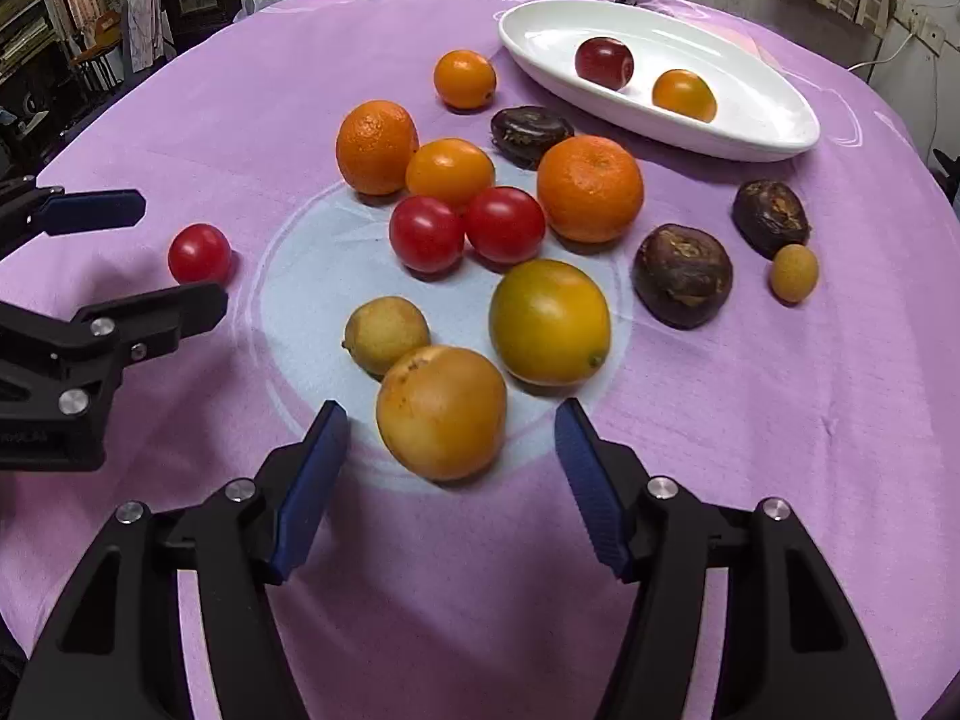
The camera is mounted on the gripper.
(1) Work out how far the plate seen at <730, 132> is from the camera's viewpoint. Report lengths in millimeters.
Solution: 163 mm.
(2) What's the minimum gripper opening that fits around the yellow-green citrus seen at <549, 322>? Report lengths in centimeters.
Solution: 3.6 cm.
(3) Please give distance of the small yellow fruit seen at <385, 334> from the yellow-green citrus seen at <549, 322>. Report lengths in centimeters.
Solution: 4.7 cm.
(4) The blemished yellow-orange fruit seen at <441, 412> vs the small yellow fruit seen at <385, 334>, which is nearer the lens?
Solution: The blemished yellow-orange fruit.
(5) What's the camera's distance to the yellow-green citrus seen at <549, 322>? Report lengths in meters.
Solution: 0.112 m.
